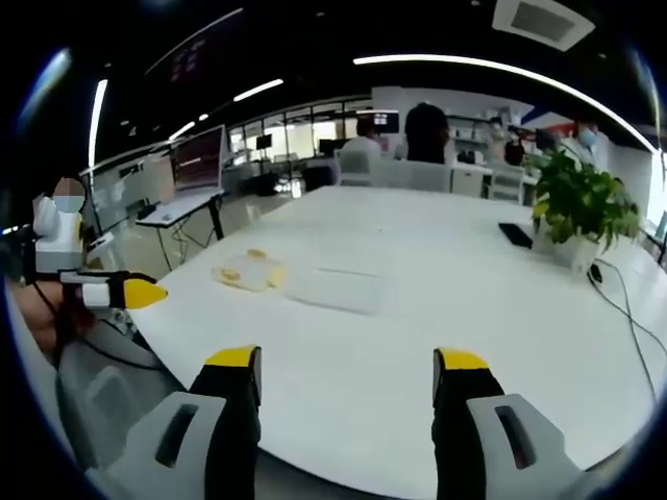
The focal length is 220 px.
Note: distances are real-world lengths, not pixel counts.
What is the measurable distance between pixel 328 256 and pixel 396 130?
322.6 cm

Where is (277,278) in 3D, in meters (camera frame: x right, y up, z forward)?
(-0.135, -0.052, 0.445)

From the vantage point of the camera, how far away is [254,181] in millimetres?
4823

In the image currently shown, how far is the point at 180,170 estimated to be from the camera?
0.716 meters

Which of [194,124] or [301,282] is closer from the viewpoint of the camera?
[301,282]

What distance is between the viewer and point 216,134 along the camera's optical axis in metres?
0.612

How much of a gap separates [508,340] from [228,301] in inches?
19.46

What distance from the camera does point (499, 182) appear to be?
7.505 feet

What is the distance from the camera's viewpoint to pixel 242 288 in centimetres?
42.4

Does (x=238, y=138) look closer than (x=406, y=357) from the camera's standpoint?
No

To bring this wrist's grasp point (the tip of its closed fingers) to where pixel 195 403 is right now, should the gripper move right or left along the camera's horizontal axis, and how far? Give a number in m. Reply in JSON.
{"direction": "left", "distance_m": 0.062}

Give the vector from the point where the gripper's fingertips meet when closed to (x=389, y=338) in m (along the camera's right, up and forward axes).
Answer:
(0.055, -0.065, 0.167)

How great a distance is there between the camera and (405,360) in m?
0.256

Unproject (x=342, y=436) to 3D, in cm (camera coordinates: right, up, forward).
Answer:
(0.0, -19.1, 17.2)

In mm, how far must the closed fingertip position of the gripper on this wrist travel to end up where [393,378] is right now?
153

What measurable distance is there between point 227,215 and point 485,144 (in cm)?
595.6

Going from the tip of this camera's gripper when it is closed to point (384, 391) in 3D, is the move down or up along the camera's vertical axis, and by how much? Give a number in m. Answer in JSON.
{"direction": "down", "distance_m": 0.106}

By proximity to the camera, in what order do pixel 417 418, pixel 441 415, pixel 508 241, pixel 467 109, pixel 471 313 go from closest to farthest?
pixel 441 415 → pixel 417 418 → pixel 471 313 → pixel 508 241 → pixel 467 109

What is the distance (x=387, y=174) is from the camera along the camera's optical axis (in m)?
1.183

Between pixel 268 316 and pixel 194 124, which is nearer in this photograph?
pixel 268 316

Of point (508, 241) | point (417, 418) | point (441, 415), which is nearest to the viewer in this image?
point (441, 415)

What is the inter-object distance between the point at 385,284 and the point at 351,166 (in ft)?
7.515

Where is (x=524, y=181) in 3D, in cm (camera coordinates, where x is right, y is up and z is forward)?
(260.7, 103.3, 224.1)

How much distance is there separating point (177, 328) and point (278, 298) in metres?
0.214

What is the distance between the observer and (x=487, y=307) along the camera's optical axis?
0.318 meters

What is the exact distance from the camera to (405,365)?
250 millimetres

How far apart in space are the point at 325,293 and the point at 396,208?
0.544 meters
